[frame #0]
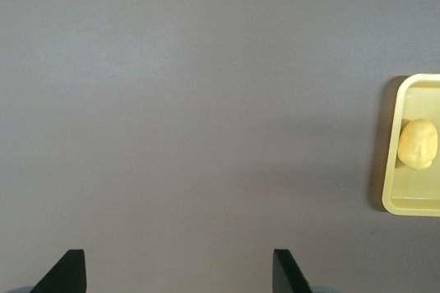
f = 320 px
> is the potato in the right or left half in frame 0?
right
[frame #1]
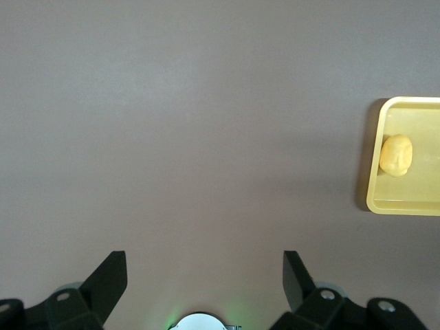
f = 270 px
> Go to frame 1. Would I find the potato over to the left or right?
right
